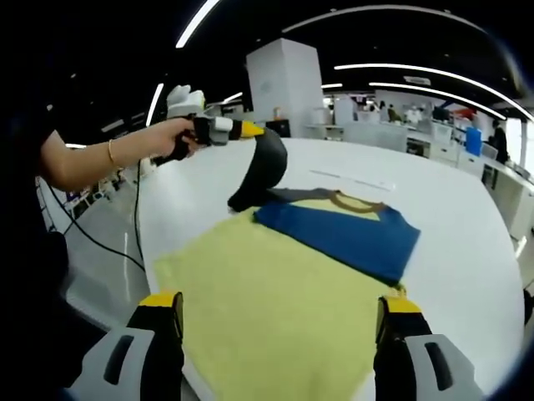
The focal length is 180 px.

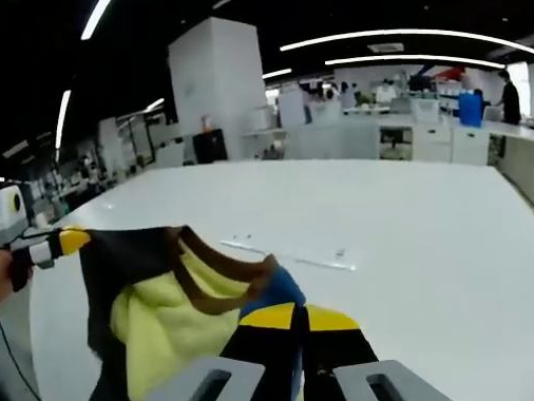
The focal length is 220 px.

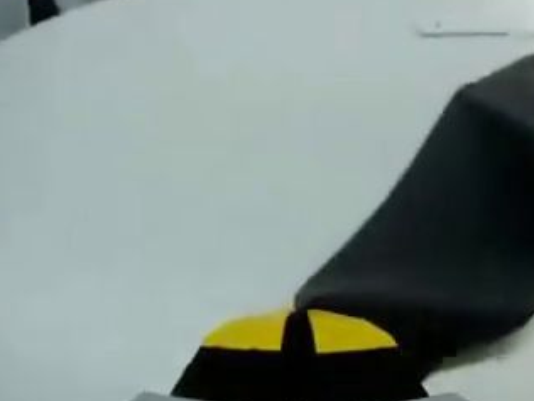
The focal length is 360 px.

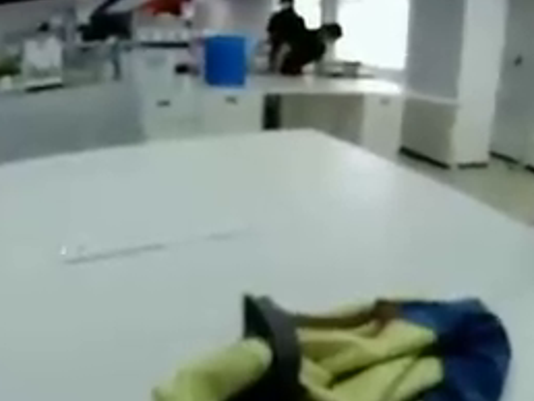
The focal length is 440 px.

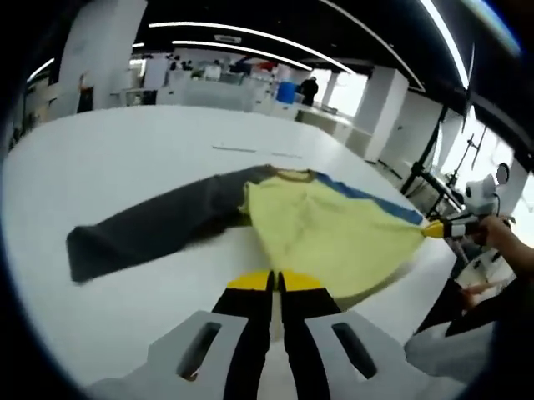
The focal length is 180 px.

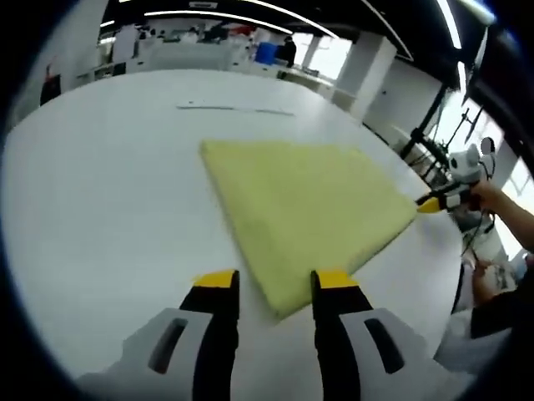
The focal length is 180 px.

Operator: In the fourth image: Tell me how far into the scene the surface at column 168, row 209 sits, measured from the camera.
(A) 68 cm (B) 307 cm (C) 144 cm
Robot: A
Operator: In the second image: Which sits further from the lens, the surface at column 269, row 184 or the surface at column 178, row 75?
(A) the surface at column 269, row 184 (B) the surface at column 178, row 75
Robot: B
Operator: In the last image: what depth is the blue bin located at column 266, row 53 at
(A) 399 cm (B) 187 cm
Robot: B
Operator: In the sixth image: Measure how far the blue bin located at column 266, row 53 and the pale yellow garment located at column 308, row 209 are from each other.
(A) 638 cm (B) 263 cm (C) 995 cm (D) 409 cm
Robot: B
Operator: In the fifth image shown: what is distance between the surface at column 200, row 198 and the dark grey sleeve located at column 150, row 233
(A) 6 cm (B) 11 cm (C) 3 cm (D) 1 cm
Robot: B
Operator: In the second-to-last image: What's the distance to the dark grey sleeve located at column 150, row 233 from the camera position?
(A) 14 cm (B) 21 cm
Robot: B
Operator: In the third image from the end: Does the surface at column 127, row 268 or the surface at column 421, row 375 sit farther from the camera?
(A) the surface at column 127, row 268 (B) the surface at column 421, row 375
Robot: A
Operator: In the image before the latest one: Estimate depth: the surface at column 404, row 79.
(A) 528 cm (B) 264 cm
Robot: B
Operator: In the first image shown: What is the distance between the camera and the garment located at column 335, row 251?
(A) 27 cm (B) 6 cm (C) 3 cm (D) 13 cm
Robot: A
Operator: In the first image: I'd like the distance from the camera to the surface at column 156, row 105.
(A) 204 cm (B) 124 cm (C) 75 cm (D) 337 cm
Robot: D
